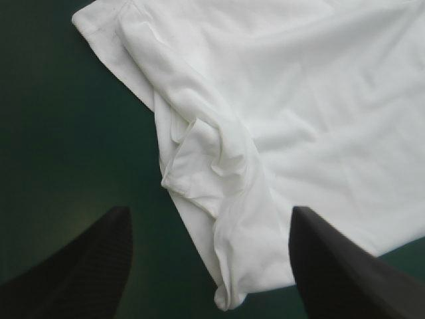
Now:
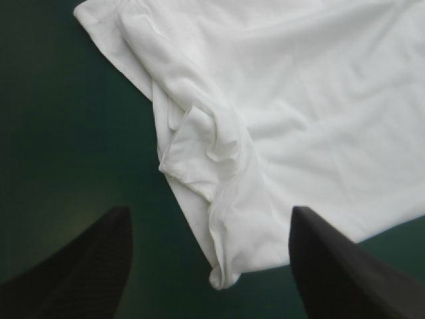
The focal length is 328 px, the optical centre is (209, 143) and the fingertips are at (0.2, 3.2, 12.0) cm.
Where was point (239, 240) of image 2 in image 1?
[246, 260]
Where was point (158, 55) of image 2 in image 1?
[160, 64]
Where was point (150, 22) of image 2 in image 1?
[151, 30]
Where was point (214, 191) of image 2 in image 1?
[219, 207]
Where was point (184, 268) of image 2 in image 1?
[188, 286]
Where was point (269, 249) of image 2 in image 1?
[277, 268]
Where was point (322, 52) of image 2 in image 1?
[332, 60]
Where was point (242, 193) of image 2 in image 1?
[248, 210]
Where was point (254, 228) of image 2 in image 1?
[262, 246]
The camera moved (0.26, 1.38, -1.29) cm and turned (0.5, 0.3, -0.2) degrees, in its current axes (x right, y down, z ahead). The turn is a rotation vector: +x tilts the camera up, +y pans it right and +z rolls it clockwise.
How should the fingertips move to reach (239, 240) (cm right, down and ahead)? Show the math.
Match in image 1: (246, 260)
Lens distortion: small
Without the rotation = (246, 260) rotated by (-0.5, -0.3, 0.2) degrees = (244, 263)
Parallax in y = 263 - 240 = 23 px
Pixels from centre = 263 - 143 = 120 px
Depth = (focal length * move down - pixels from centre * move ahead) / parallax = (328 * 1.38 - 120 * (-1.29)) / 23 = (452.64 - (-154.8)) / 23 = 607.44 / 23 = 26.4 cm
Right of the camera = (x - centre x) * depth / focal length = (239 - 209) * 26.4 / 328 = 2.4 cm
Down from the camera = (y - centre y) * depth / focal length = (240 - 143) * 26.4 / 328 = 7.8 cm
From the fingertips = (right, down, depth) - fingertips = (2.4, 7.8, 26.4) - (0.2, 3.2, 12.0) = (2.2, 4.6, 14.4) cm
If I closed now, would that point be between the fingertips? no
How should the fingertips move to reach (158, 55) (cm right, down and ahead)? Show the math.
Match in image 1: (160, 64)
Lens distortion: small
Without the rotation = (160, 64) rotated by (-0.5, -0.3, 0.2) degrees = (159, 67)
Parallax in y = 67 - 55 = 12 px
Pixels from centre = 67 - 143 = -76 px
Depth = (focal length * move down - pixels from centre * move ahead) / parallax = (328 * 1.38 - (-76) * (-1.29)) / 12 = (452.64 - 98.04) / 12 = 354.6 / 12 = 29.6 cm
Right of the camera = (x - centre x) * depth / focal length = (158 - 209) * 29.6 / 328 = -4.6 cm
Down from the camera = (y - centre y) * depth / focal length = (55 - 143) * 29.6 / 328 = -7.9 cm
From the fingertips = (right, down, depth) - fingertips = (-4.6, -7.9, 29.6) - (0.2, 3.2, 12.0) = (-4.8, -11.1, 17.6) cm
If I closed now, would that point be between the fingertips? no
